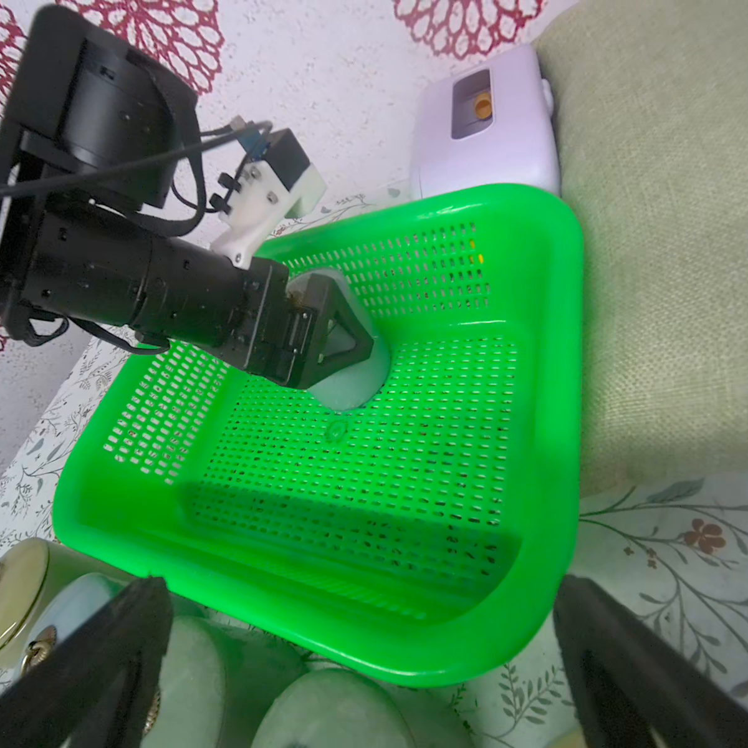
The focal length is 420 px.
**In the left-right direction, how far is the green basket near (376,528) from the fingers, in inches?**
Relative to the jaws, the side-to-side position of the green basket near (376,528) is 0.4 inches right.

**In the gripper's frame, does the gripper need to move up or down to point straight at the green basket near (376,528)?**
To aim directly at the green basket near (376,528), the end effector must shift, in its own frame, down.

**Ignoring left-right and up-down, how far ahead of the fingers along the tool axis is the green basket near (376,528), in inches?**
Moving straight along its axis, the tool tip reaches the level of the green basket near (376,528) after 6.1 inches.

